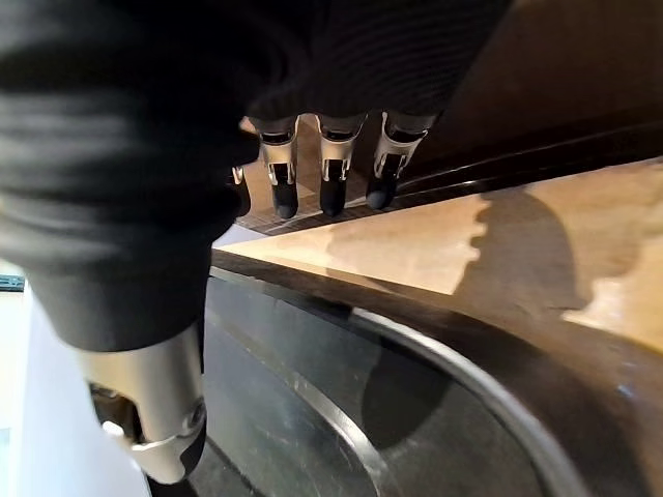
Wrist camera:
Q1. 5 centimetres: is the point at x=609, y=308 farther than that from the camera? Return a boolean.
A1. True

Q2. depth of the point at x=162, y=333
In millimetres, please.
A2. Approximately 62 millimetres.

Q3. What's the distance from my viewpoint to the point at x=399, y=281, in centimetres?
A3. Approximately 12.8 centimetres.

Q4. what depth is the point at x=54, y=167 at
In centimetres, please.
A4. Approximately 4.2 centimetres.

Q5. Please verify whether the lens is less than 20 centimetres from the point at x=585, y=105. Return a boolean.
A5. True

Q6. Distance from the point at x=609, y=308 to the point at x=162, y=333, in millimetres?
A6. Approximately 102 millimetres.

